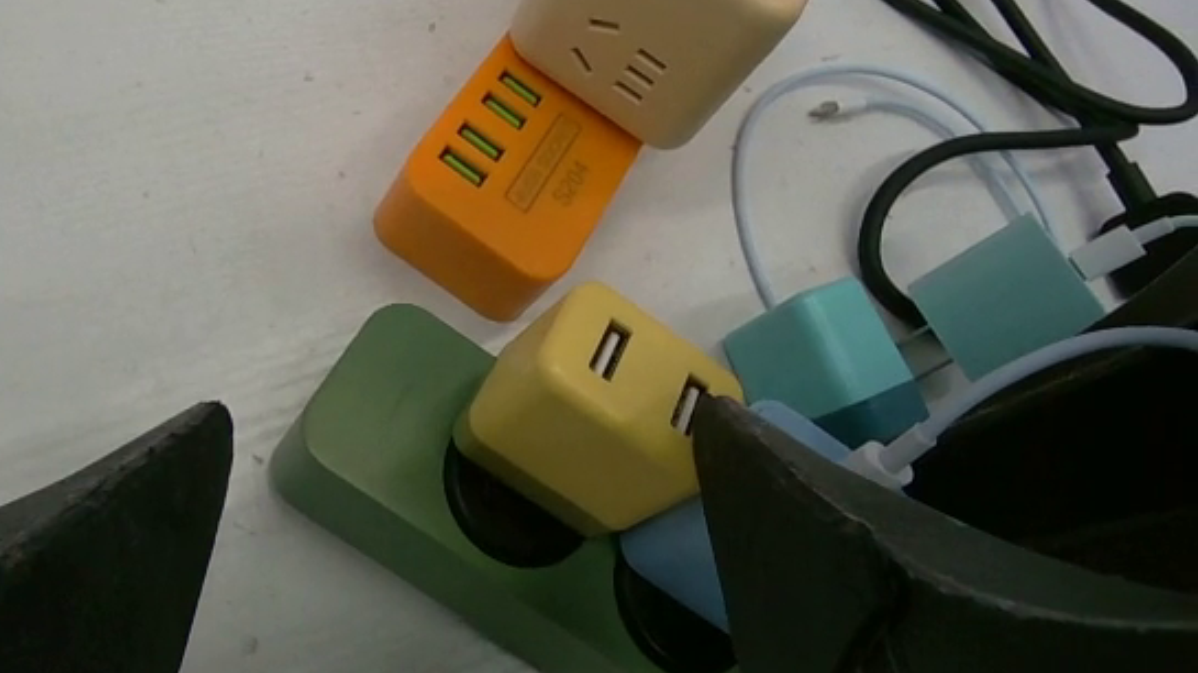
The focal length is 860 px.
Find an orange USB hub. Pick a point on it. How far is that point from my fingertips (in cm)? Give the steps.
Where the fingertips would meet: pixel (463, 417), depth ≈ 14.8 cm
Orange USB hub: pixel (504, 190), depth ≈ 21.4 cm
Ahead = object depth - fingertip depth = 21.4 - 14.8 = 6.6 cm
Right of the fingertips ≈ 0.7 cm
Down from the fingertips ≈ -4.6 cm
Distance = sqrt(ahead^2 + right^2 + down^2) = sqrt(6.6^2 + 0.7^2 + (-4.6)^2) = 8.1 cm
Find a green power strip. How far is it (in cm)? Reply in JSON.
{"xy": [357, 465], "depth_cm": 17.8}
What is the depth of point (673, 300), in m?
0.26
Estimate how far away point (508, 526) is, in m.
0.18
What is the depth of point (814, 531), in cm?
9.6
